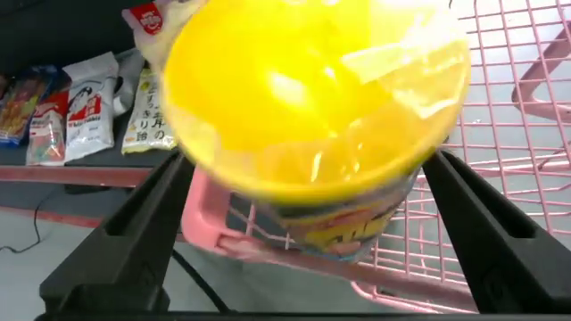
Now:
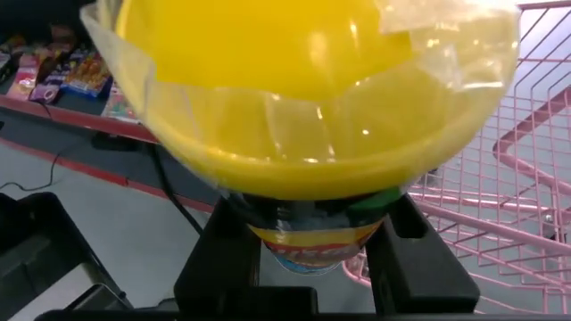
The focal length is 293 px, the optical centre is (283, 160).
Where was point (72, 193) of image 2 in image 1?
[59, 247]
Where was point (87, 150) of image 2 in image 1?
[64, 198]
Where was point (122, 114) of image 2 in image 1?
[47, 158]
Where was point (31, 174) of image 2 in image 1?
[18, 235]
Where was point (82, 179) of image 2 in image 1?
[66, 230]
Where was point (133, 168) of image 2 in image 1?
[109, 208]
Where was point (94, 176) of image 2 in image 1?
[76, 224]
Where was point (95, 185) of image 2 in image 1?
[79, 234]
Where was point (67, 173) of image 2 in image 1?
[52, 227]
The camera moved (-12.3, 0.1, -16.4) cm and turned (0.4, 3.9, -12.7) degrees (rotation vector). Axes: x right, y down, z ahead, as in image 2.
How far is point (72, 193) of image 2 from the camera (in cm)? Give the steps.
Match in image 1: (59, 247)
Lens distortion: small
Without the rotation = (59, 247) rotated by (-0.4, -3.9, 12.7) degrees = (10, 198)
Shift in x = 10 - 72 = -62 px
Pixels from centre = 10 - 283 = -273 px
Depth = (focal length · move right - pixels from centre · move ahead) / shift = (293 · (-12.3) - (-273) · (-16.4)) / (-62) = (-3603.9 - 4477.2) / (-62) = -8081.1 / (-62) = 130.3 cm
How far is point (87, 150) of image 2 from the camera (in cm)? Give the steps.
Match in image 1: (64, 198)
Lens distortion: small
Without the rotation = (64, 198) rotated by (-0.4, -3.9, 12.7) degrees = (28, 148)
Shift in x = 28 - 87 = -59 px
Pixels from centre = 28 - 283 = -255 px
Depth = (focal length · move right - pixels from centre · move ahead) / shift = (293 · (-12.3) - (-255) · (-16.4)) / (-59) = (-3603.9 - 4182) / (-59) = -7785.9 / (-59) = 132.0 cm
